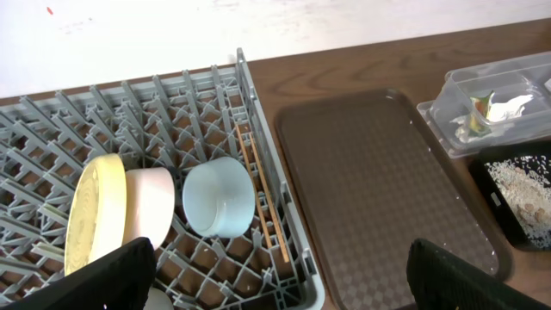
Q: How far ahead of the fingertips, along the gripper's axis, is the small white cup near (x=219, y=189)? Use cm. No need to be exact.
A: Close to 24 cm.
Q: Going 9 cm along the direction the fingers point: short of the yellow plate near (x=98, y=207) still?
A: Yes.
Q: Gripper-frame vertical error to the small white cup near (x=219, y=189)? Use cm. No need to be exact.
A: You'd move 13 cm down.
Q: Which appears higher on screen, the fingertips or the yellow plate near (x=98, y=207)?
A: The yellow plate near (x=98, y=207) is higher in the camera image.
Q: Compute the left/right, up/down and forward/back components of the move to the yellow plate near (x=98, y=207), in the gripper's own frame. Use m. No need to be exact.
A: Move 0.19 m to the left, 0.11 m down and 0.17 m forward.
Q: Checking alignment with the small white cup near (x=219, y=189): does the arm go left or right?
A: Left for the small white cup near (x=219, y=189).
